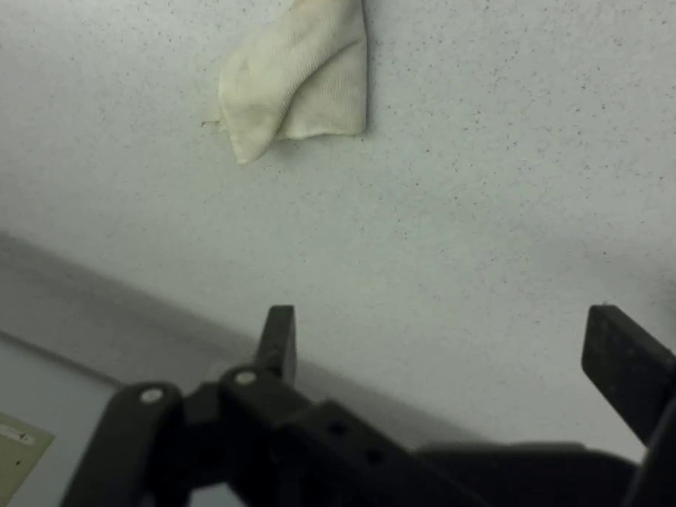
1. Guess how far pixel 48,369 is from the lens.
Pixel 48,369 sits about 25.4 in away.
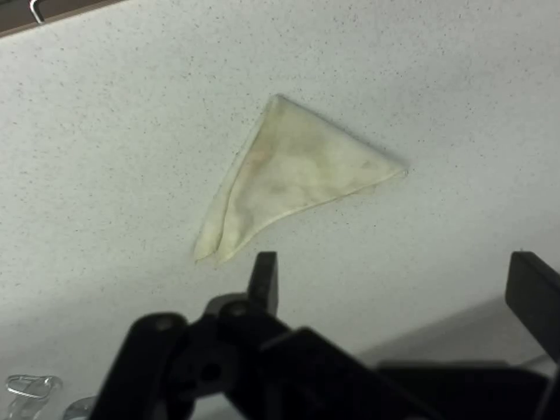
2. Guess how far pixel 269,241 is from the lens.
Pixel 269,241 sits about 21.6 in away.
